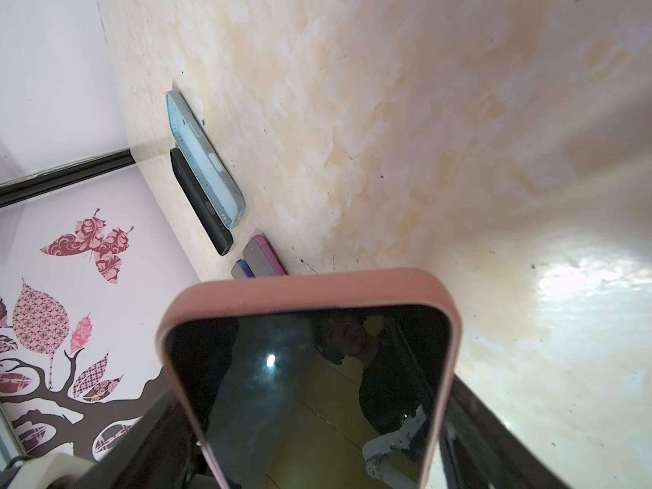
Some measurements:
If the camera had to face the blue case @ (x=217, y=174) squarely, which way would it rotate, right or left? Left
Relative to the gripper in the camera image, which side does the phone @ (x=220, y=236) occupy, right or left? Left
